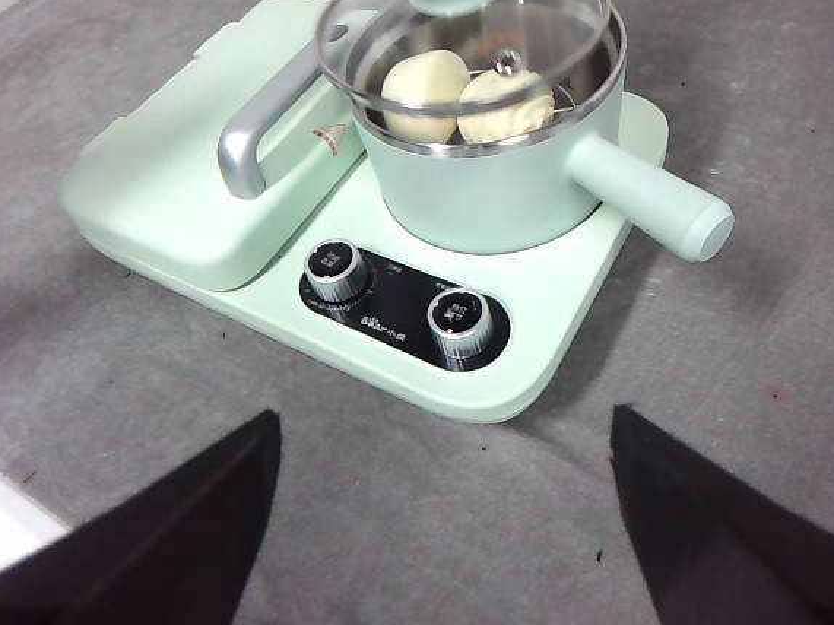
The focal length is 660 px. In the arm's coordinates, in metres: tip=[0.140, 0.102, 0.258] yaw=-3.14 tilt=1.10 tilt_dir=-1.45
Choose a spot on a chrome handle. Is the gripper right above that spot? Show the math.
Chrome handle: at (263, 129)
Going straight down, the gripper lands: below the picture
Gap right in the picture ≈ -0.132 m
Gap up in the picture ≈ 0.255 m
Picture right, in the arm's axes = (cos(yaw), sin(yaw)) = (cos(-3.14), sin(-3.14)) = (-1.000, -0.002)
Picture up, in the arm's axes = (-sin(yaw), cos(yaw)) = (0.002, -1.000)
Move = gap right · picture right + gap up · picture up = -0.132 · (-1.000, -0.002) + 0.255 · (0.002, -1.000) = (0.133, -0.255) m
Target = tip + move = (0.140, 0.102) + (0.133, -0.255) = (0.273, -0.153) m
Distance to move = √(0.133² + (-0.255)²) = 0.288 m
Lined up (within 0.02 m)? 0.288 ≥ 0.02, so no
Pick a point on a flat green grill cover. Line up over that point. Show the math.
Flat green grill cover: at (199, 159)
Going straight down, the gripper lands: below the picture
Gap right in the picture ≈ -0.190 m
Gap up in the picture ≈ 0.271 m
Picture right, in the arm's axes = (cos(yaw), sin(yaw)) = (cos(-3.14), sin(-3.14)) = (-1.000, -0.002)
Picture up, in the arm's axes = (-sin(yaw), cos(yaw)) = (0.002, -1.000)
Move = gap right · picture right + gap up · picture up = -0.190 · (-1.000, -0.002) + 0.271 · (0.002, -1.000) = (0.191, -0.271) m
Target = tip + move = (0.140, 0.102) + (0.191, -0.271) = (0.331, -0.169) m
Distance to move = √(0.191² + (-0.271)²) = 0.332 m
Already lined up (within 0.02 m)? 0.332 ≥ 0.02, so no
